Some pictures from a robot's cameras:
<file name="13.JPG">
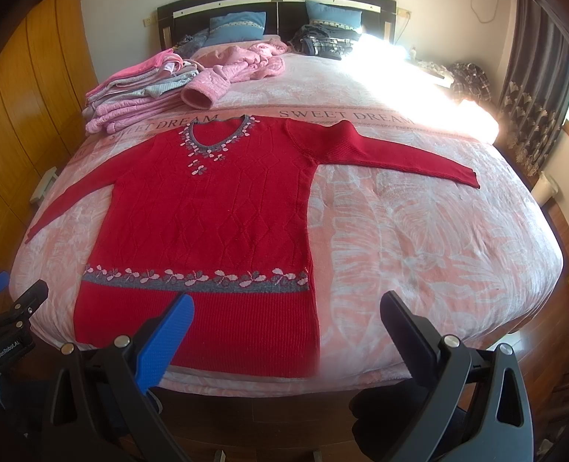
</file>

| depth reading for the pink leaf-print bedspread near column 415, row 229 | 340 millimetres |
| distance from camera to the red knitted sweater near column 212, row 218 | 353 millimetres |
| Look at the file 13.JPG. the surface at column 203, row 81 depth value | 581 millimetres |
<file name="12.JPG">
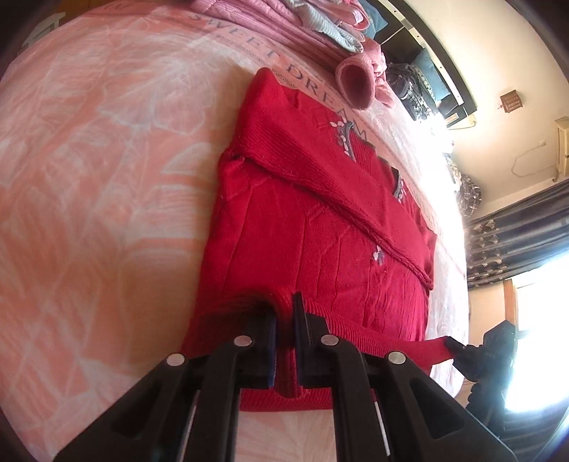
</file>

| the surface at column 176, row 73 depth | 158 millimetres |
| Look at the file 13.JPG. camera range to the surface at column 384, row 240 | 331 millimetres |
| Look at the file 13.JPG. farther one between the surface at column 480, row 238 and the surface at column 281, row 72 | the surface at column 281, row 72 |
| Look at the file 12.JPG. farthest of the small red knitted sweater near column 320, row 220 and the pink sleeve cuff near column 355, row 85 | the pink sleeve cuff |
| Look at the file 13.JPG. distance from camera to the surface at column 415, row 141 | 503 millimetres |
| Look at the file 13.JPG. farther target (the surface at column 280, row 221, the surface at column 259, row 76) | the surface at column 259, row 76 |
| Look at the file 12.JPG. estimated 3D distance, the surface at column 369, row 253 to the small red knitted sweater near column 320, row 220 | 87 millimetres |
